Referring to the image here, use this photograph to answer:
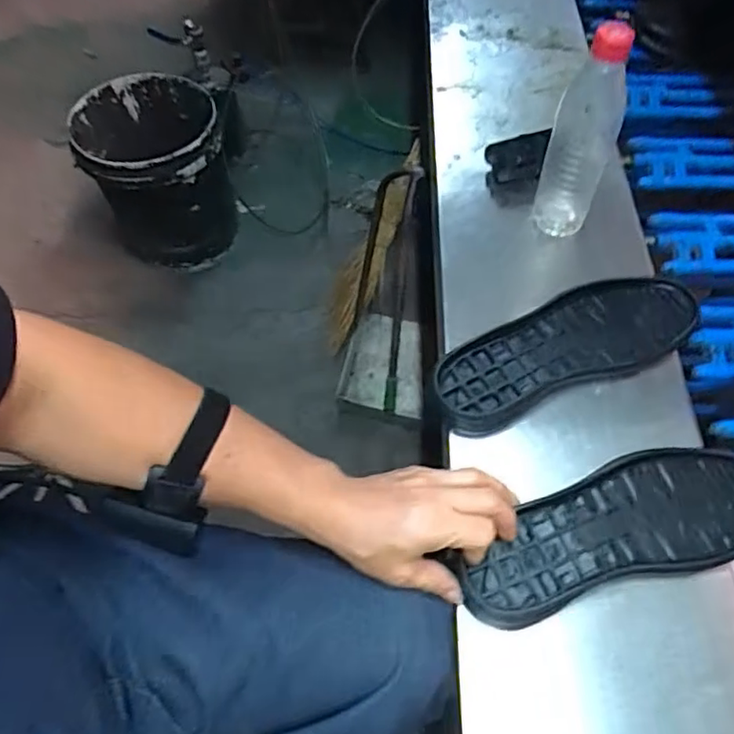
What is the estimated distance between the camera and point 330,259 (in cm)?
157.3

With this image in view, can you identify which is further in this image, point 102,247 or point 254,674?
point 102,247

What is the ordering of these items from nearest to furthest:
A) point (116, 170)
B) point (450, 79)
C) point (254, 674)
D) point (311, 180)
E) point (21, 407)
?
point (21, 407)
point (254, 674)
point (450, 79)
point (116, 170)
point (311, 180)

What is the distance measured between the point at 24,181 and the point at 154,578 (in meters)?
1.80

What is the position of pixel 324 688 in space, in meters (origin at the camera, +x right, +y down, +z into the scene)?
(-0.028, 0.221, 0.430)

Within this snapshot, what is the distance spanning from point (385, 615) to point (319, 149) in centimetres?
163.7

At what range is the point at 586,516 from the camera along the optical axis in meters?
0.50

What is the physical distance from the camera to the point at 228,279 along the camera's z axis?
1598 mm

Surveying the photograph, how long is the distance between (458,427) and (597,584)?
17.2 cm

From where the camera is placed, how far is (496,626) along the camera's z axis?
1.520 feet

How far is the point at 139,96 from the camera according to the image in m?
1.43

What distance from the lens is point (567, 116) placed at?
22.70 inches

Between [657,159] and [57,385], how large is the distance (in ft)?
2.48

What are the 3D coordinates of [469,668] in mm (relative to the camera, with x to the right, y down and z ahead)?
(79, 231, 471)

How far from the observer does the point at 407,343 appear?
4.818ft

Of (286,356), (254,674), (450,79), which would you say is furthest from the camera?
(286,356)

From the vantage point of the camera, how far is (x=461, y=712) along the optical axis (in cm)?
45.9

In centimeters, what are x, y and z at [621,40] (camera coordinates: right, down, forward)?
(21.5, -27.6, 48.6)

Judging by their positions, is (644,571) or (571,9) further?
(571,9)

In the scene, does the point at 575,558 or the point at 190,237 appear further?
the point at 190,237

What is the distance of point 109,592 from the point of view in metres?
0.44

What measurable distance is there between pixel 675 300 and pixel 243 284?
1.18 m

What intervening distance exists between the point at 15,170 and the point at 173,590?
1846 mm
